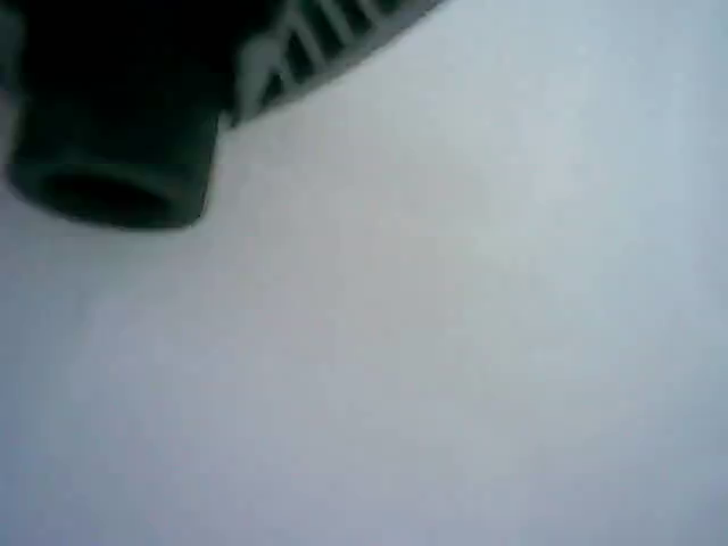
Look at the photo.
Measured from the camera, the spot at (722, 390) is 5 inches away.
